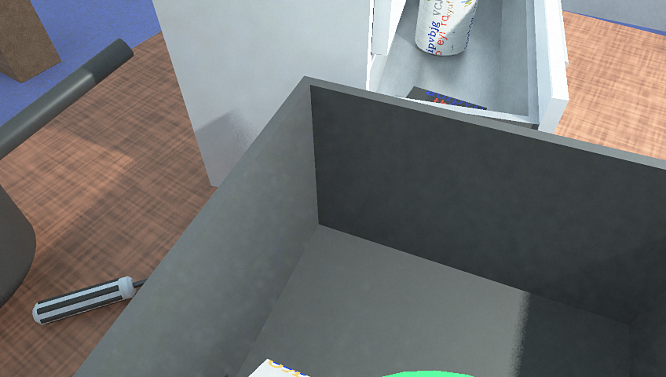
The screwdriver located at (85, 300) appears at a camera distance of 15.3 inches.
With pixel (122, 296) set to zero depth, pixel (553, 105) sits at -2.3 inches.
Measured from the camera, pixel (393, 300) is 15.8 inches away.
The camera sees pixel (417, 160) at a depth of 13.5 inches.
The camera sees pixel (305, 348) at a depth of 14.7 inches.
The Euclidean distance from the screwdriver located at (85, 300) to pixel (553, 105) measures 16.0 inches.
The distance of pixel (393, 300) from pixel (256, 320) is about 4.7 inches.
